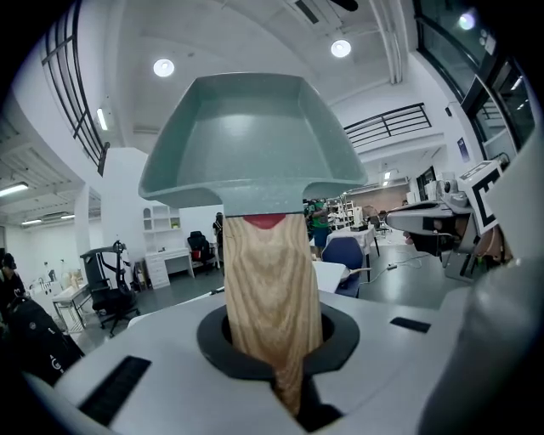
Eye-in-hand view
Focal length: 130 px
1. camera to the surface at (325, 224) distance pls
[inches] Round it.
100 in.
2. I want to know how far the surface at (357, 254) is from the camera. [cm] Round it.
113 cm.
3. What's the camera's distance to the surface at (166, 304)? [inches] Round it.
60 in.
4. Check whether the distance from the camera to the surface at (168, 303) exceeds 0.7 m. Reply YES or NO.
YES.
